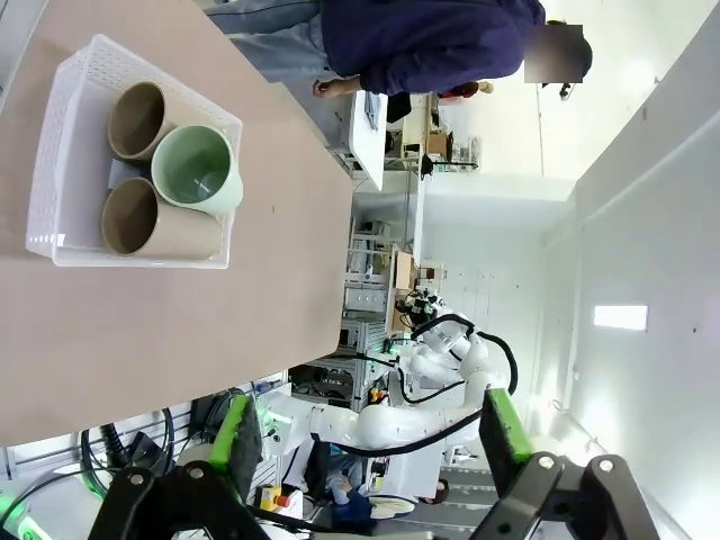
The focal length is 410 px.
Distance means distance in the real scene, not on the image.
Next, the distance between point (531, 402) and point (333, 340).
Close to 445 centimetres.
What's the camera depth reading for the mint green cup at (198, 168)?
44 centimetres.
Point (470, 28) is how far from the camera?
It's about 97 centimetres away.
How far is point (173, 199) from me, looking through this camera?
Estimated at 39 centimetres.
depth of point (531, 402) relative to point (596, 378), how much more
Point (531, 402) is 182 centimetres farther back.
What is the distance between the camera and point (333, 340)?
129 centimetres from the camera.
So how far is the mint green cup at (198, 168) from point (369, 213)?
Approximately 462 centimetres.
